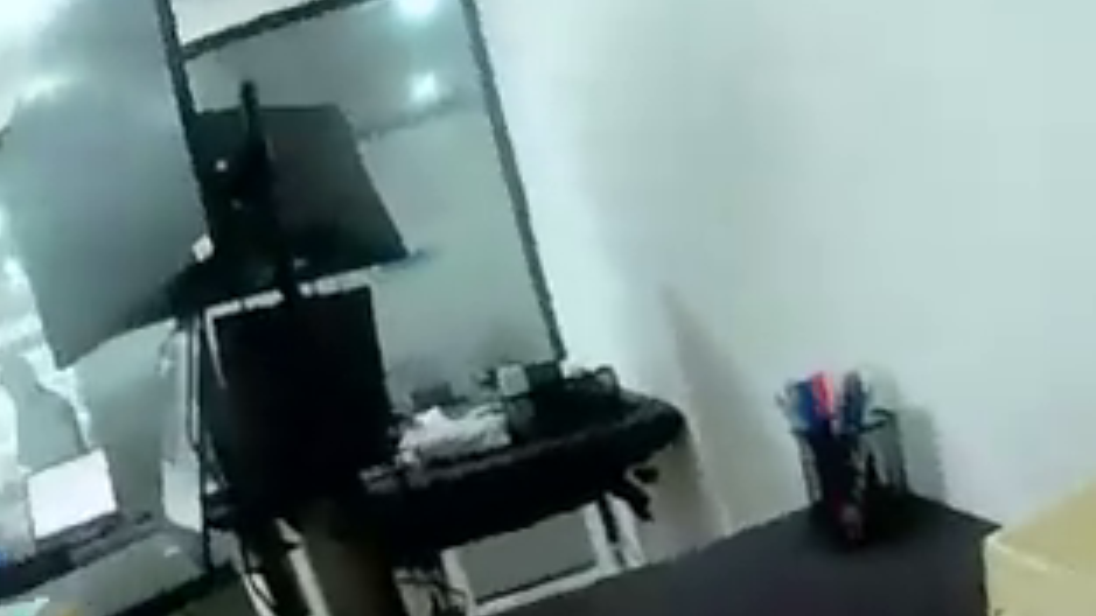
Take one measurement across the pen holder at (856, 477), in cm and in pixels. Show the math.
True size ≈ 8.4 cm
Edges: (805, 489), (901, 471)
Size in the image = √((901 - 805)² + (489 - 471)²) = 98 px
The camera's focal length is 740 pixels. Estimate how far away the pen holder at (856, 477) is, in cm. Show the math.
Depth = focal length · true size / size in the image = 740 · 8.4 / 98 = 63.4 cm
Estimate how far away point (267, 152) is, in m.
0.979
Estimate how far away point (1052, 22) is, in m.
0.335
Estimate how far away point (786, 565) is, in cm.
59.2
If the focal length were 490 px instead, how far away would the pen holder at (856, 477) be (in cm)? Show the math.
Depth = focal length · true size / size in the image = 490 · 8.4 / 98 = 42.0 cm
